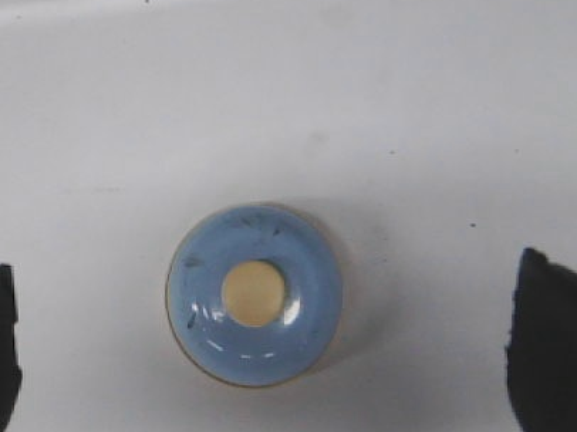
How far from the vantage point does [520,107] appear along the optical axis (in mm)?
273

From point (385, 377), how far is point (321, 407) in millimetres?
25

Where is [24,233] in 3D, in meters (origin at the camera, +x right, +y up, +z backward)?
(-0.098, -0.007, -0.258)

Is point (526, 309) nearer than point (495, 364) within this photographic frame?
Yes

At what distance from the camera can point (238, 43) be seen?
271mm

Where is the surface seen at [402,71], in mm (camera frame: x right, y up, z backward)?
(45, 57, -273)

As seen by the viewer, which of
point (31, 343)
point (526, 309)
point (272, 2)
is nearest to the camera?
point (526, 309)

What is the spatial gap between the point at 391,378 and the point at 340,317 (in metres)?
0.028

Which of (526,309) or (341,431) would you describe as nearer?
(526,309)

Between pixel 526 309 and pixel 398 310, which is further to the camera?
pixel 398 310

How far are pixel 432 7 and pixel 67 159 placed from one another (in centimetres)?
15.6

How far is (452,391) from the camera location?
26.0cm

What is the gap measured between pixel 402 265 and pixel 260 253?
65 millimetres

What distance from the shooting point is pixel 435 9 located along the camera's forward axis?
27.6cm

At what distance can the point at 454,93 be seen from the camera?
0.273 m

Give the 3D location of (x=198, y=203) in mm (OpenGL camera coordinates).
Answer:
(-34, 5, -263)

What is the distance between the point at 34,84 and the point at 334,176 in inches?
4.79

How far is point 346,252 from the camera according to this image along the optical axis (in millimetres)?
264

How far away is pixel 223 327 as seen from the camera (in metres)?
0.223

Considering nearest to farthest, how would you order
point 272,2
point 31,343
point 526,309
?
point 526,309, point 31,343, point 272,2

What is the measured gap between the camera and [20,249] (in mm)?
257

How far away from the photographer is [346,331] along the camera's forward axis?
0.856 feet

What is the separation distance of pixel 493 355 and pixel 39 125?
0.190 m
